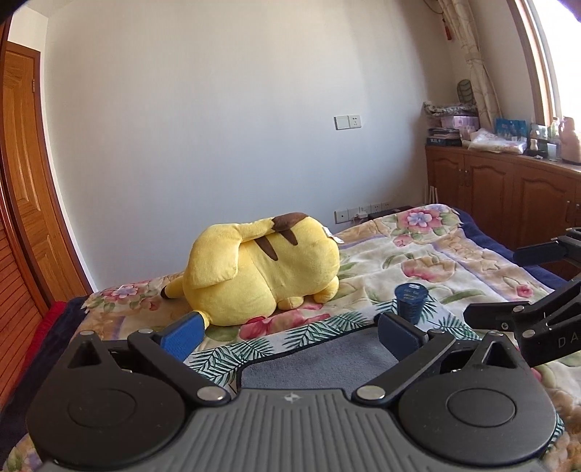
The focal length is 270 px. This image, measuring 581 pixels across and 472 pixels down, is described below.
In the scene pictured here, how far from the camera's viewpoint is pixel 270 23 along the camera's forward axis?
1162mm

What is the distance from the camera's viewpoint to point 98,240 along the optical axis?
4.670 feet

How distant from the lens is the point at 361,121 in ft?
4.898

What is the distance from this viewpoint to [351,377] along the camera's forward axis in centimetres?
38.9

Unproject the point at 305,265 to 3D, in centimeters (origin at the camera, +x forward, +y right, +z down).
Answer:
(60.9, 2.7, 3.1)

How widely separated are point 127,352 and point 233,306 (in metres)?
0.500

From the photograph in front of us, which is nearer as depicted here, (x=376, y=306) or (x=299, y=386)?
(x=299, y=386)

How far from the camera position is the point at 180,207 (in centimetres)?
147.9

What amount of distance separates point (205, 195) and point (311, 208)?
642mm

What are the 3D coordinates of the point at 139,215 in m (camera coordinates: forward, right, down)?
(1.436, -0.930, -0.223)

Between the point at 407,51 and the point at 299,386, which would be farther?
the point at 407,51

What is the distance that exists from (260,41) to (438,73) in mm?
1256

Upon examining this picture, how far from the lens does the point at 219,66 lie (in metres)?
1.218

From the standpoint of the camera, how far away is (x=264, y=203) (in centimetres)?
157.6

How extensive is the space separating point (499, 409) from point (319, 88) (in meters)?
1.669

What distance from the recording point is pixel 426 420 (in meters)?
0.047

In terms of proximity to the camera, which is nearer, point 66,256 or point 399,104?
point 66,256
